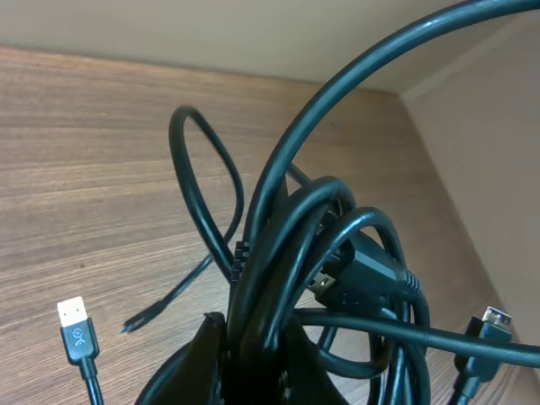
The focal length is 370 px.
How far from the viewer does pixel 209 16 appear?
17.19 inches

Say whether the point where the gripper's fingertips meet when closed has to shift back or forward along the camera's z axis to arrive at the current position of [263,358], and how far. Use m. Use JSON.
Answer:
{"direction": "back", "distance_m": 0.018}

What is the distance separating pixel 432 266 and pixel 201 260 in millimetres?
473

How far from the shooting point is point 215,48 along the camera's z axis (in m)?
0.50

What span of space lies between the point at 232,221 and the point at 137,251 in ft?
0.41

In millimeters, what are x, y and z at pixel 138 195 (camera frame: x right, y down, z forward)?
(-142, -8, 389)

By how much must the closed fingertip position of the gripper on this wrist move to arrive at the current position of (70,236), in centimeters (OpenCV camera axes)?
(-18.2, -0.2, 23.6)

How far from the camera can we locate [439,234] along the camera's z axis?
74.9 cm

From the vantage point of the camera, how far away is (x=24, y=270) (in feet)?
0.98

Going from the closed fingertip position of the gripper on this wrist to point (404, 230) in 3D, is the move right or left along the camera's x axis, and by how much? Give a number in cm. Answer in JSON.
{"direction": "right", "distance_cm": 25.0}

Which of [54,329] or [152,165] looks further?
[152,165]

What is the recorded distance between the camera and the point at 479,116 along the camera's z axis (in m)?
0.79

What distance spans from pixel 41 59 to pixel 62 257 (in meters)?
0.22

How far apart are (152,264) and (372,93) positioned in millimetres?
643

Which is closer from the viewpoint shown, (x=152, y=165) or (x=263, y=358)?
(x=263, y=358)

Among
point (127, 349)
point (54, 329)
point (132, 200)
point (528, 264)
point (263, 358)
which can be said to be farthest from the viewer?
point (528, 264)

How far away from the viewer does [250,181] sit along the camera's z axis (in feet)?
1.62

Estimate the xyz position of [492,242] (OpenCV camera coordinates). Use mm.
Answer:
(477, 86, 802)

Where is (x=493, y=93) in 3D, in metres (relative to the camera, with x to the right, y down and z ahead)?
(0.459, -0.224, 0.767)

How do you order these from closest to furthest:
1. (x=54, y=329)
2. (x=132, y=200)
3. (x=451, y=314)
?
(x=54, y=329) < (x=132, y=200) < (x=451, y=314)

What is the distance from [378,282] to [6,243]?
31.4 cm

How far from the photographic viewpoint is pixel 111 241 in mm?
353

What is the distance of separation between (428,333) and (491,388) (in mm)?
677

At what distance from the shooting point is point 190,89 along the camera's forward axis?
1.624 feet

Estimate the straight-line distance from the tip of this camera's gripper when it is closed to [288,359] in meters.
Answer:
0.03

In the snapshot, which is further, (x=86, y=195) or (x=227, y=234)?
(x=227, y=234)

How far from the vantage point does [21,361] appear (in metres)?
0.28
